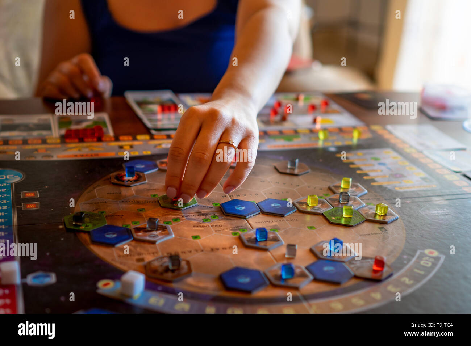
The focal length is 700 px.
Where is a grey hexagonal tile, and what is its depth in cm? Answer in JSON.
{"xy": [376, 217], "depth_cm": 65.4}
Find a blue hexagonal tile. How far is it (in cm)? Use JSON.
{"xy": [244, 279], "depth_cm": 56.0}
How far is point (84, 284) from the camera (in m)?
0.55
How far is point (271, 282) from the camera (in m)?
0.56
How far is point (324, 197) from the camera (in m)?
0.69
